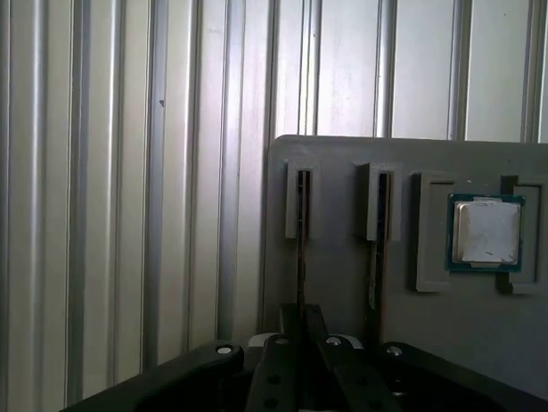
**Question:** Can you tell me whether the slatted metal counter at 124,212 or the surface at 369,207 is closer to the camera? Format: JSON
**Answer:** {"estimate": "surface at 369,207"}

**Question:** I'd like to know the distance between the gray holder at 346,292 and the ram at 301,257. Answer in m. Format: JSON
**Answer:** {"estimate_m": 0.032}

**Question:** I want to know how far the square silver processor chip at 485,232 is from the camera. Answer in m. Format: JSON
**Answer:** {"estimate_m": 0.166}

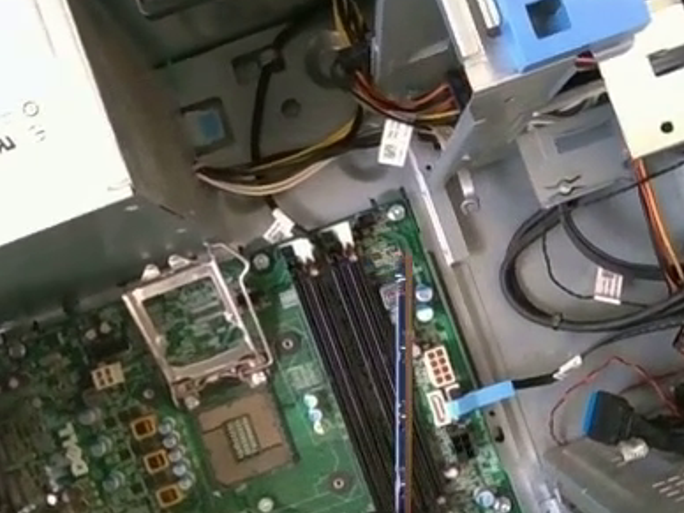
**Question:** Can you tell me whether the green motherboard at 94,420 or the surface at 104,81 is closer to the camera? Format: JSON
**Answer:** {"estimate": "surface at 104,81"}

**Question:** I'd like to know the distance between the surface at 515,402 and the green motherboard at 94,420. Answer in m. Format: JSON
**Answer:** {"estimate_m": 0.214}

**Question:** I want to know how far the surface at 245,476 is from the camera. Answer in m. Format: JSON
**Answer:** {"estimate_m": 0.342}

